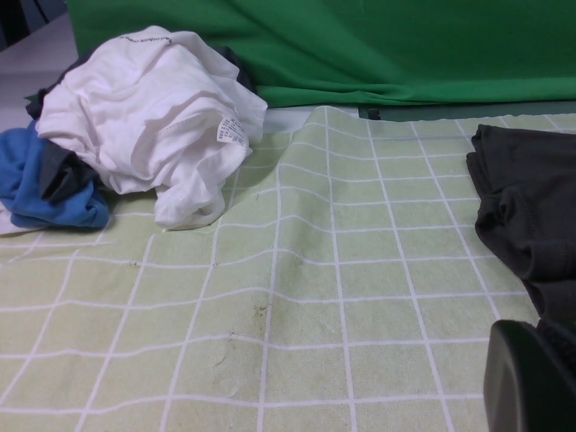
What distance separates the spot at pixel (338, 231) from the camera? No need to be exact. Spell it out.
four hundred sixteen millimetres
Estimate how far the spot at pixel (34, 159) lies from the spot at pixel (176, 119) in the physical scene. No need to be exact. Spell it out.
one hundred thirteen millimetres
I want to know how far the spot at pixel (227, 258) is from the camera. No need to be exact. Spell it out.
three hundred eighty-nine millimetres
